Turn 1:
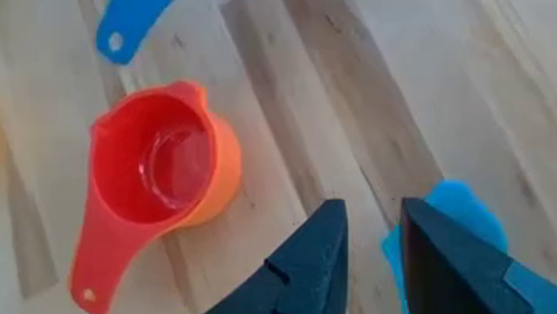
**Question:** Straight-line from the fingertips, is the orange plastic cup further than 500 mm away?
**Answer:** No

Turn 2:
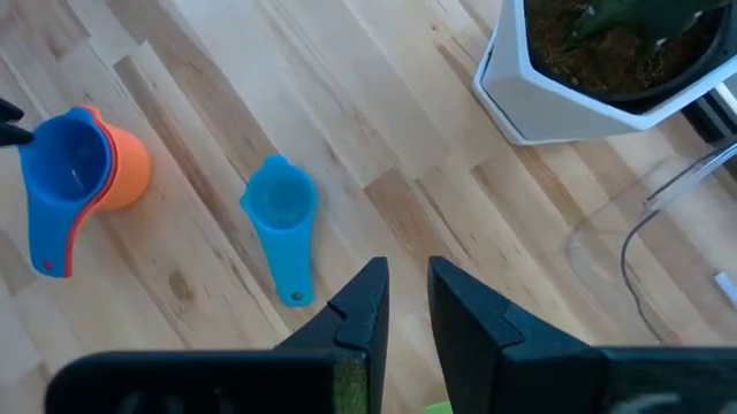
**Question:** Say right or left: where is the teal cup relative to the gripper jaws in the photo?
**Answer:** left

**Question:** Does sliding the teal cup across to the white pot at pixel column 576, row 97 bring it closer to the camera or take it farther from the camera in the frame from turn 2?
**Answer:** closer

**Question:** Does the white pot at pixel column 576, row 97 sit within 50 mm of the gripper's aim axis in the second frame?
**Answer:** No

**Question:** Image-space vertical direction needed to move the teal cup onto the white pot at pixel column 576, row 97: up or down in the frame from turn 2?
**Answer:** up

